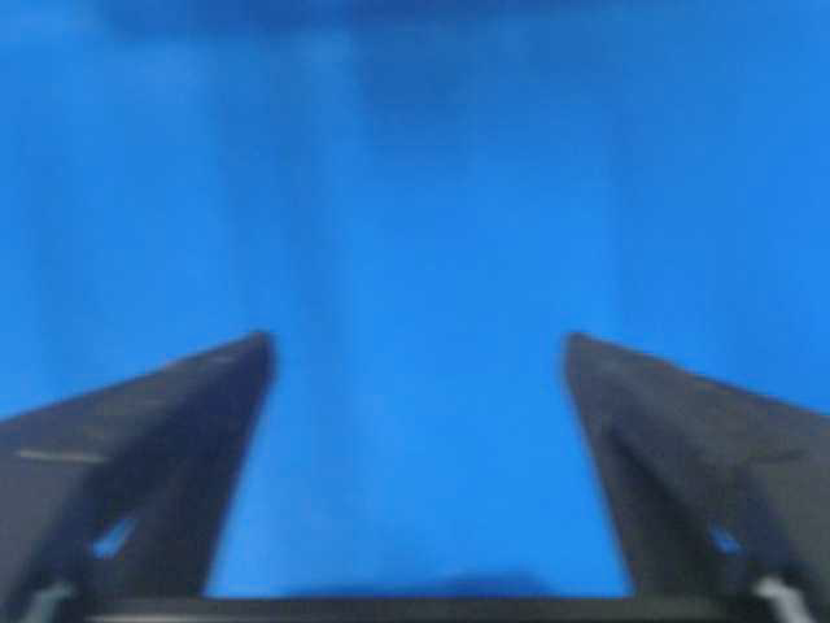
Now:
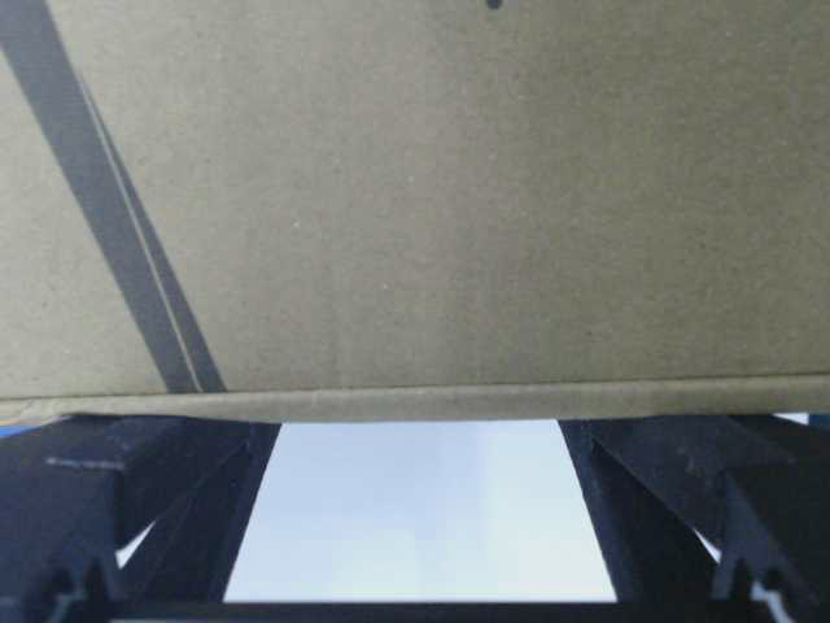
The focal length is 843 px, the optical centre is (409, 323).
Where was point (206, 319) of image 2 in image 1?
out of view
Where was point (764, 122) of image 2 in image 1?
out of view
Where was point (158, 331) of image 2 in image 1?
out of view
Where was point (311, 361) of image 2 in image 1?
out of view
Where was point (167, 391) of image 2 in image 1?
out of view
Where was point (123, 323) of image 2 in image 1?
out of view
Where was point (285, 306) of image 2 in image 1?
out of view
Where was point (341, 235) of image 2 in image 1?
out of view
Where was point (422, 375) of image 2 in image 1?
out of view
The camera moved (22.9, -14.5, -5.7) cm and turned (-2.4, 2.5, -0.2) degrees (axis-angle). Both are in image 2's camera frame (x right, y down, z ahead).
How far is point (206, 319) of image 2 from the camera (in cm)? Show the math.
Match in image 1: out of view, so can't triangulate
Estimated depth ~ 10.4 cm
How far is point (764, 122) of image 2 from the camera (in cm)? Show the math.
Match in image 1: out of view, so can't triangulate
Estimated depth ~ 8.9 cm
